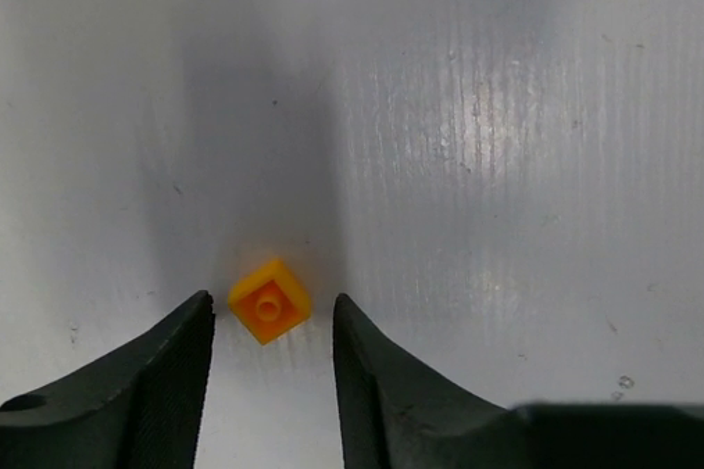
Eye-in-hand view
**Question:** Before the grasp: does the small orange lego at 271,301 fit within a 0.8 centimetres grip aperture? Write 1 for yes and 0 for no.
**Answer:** 0

